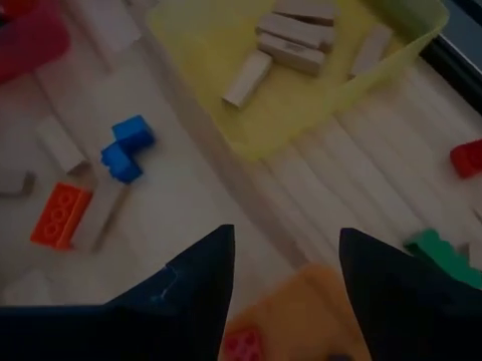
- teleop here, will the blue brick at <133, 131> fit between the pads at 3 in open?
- yep
